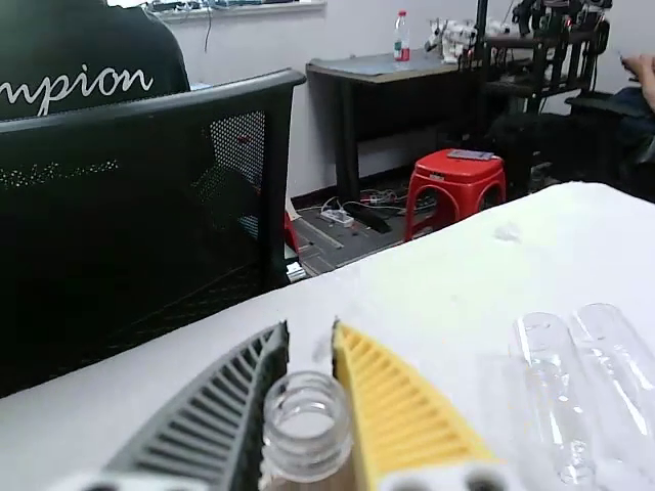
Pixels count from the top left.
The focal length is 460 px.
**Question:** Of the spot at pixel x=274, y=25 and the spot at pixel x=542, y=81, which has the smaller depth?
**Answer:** The nearer one is the spot at pixel x=542, y=81.

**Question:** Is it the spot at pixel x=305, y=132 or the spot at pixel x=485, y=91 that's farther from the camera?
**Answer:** The spot at pixel x=305, y=132 is farther.

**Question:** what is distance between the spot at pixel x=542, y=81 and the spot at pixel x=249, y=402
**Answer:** It comes to 5.9 ft.

